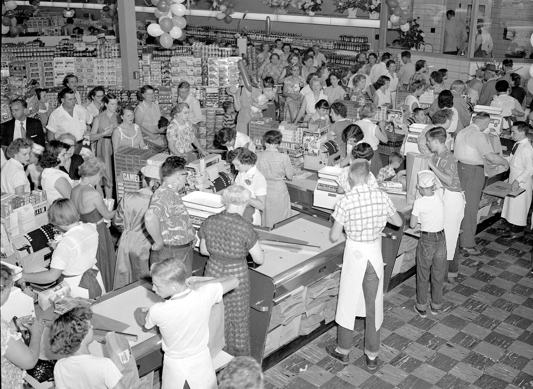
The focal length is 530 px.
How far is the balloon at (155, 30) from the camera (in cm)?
1060.9
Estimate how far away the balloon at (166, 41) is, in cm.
1070.3
